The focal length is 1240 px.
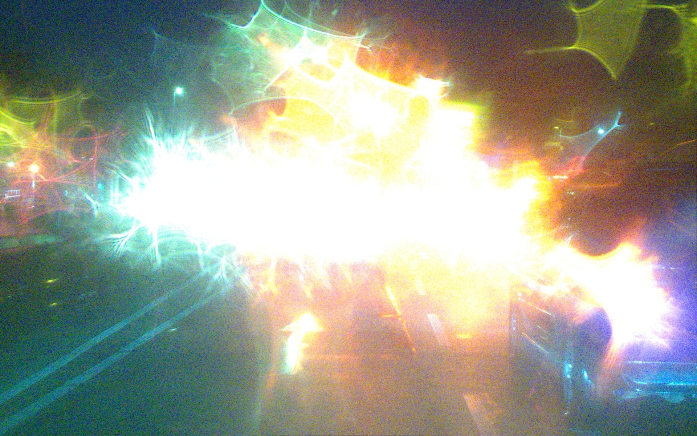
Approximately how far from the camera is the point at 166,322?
1396cm

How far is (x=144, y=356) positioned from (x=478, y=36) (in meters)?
63.0

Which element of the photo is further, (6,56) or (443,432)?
(6,56)

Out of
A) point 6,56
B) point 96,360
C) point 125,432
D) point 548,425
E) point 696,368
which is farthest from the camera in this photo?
point 6,56

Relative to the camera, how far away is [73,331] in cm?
1286

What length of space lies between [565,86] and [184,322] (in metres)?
60.6

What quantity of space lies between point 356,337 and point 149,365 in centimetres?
270

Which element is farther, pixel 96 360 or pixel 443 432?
pixel 96 360

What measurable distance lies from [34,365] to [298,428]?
330 centimetres

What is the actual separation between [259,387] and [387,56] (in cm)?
6421

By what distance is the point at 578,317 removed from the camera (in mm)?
6933

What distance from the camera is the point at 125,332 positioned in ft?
43.1

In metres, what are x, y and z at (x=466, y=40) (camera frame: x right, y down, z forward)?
(7.01, -10.04, 72.64)

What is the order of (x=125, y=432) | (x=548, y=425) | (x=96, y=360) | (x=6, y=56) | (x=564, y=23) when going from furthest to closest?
(x=564, y=23), (x=6, y=56), (x=96, y=360), (x=125, y=432), (x=548, y=425)

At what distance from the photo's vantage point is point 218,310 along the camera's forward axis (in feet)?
51.5

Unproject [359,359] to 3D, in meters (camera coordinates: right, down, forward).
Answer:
(0.12, 1.33, 11.45)

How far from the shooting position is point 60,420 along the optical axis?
861cm

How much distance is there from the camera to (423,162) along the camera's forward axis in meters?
73.4

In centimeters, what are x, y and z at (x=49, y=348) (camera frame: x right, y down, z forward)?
(-281, 127, 1178)

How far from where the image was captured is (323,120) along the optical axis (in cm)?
4732

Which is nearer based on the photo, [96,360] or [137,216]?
[96,360]

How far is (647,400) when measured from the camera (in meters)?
6.73

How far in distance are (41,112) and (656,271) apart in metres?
31.1
